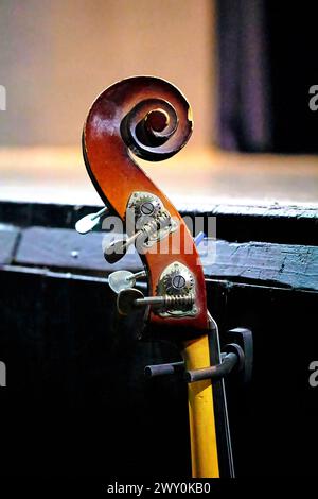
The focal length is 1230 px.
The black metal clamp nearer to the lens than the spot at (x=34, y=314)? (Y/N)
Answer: Y
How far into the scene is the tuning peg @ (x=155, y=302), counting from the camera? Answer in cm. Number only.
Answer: 142
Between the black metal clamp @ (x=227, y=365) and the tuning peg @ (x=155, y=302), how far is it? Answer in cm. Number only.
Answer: 14
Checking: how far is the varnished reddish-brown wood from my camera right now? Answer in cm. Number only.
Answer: 144
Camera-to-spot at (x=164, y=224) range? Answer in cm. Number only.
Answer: 145
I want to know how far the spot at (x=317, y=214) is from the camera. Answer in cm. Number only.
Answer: 163
